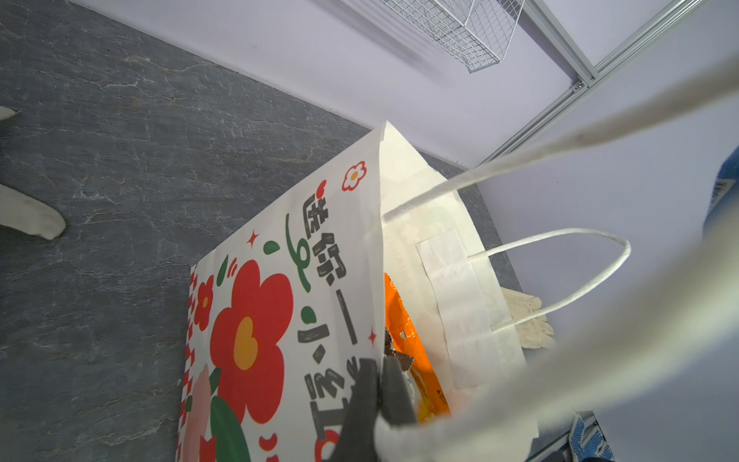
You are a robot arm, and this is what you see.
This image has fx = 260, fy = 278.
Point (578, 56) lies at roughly 0.634 m from the camera.
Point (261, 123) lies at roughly 0.490 m from the camera.
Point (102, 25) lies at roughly 0.402 m from the camera.
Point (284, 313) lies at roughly 0.146 m from the camera.
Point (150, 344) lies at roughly 0.265 m from the camera.
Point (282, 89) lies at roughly 0.577 m from the camera.
